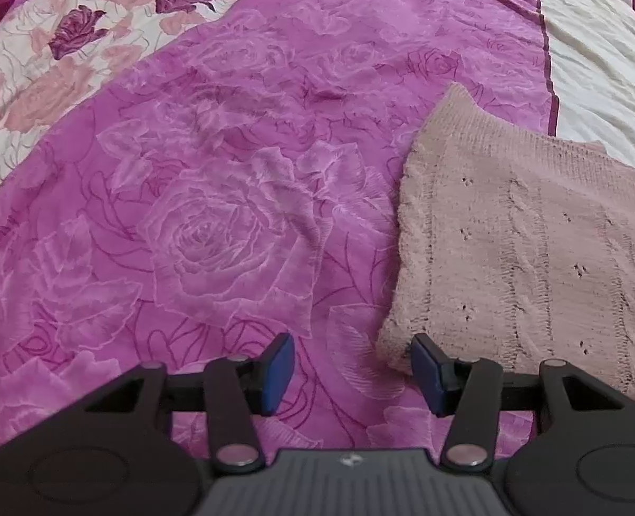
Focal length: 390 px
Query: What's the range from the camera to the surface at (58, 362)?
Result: 165 millimeters
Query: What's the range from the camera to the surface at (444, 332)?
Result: 167 millimeters
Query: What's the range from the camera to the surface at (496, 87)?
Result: 337 millimeters
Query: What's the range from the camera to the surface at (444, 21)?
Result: 429 millimeters
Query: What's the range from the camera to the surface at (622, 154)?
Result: 295 millimeters
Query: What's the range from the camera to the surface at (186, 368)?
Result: 175 millimeters
